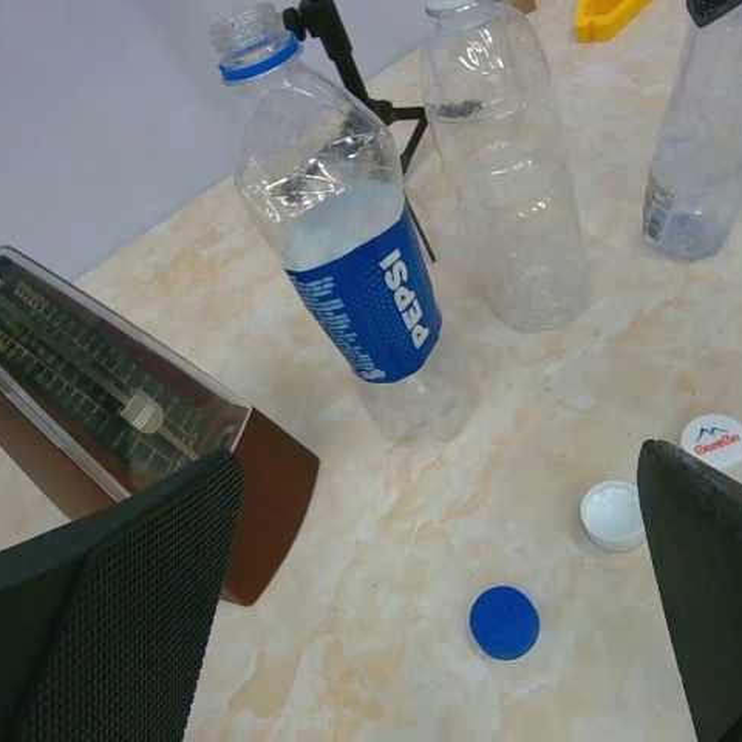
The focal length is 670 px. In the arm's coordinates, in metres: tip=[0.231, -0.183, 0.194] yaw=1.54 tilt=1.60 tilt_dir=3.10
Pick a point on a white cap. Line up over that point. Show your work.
White cap: pixel (609, 506)
Where the gripper would land: (572, 695)
Gap right in the image ≈ 0.029 m
Gap up in the image ≈ 0.076 m
Image right, in the arm's axes = (cos(yaw), sin(yaw)) = (cos(1.54), sin(1.54)) = (0.031, 1.000)
Image up, in the arm's axes = (-sin(yaw), cos(yaw)) = (-1.000, 0.031)
Move = gap right × image right + gap up × image up = 0.029 × (0.031, 1.000) + 0.076 × (-1.000, 0.031) = (-0.075, 0.031) m
Target = tip + move = (0.231, -0.183) + (-0.075, 0.031) = (0.156, -0.152) m
Distance to move = √((-0.075)² + 0.031²) = 0.081 m
Lined up already (within 0.02 m)? 0.081 ≥ 0.02, so no
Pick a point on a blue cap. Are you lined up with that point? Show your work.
Blue cap: pixel (504, 617)
Where the gripper would land: (572, 695)
Gap right in the image ≈ -0.025 m
Gap up in the image ≈ 0.031 m
Image right, in the arm's axes = (cos(yaw), sin(yaw)) = (cos(1.54), sin(1.54)) = (0.031, 1.000)
Image up, in the arm's axes = (-sin(yaw), cos(yaw)) = (-1.000, 0.031)
Move = gap right × image right + gap up × image up = -0.025 × (0.031, 1.000) + 0.031 × (-1.000, 0.031) = (-0.032, -0.024) m
Target = tip + move = (0.231, -0.183) + (-0.032, -0.024) = (0.199, -0.207) m
Distance to move = √((-0.032)² + (-0.024)²) = 0.040 m
Lined up (within 0.02 m)? 0.040 ≥ 0.02, so no
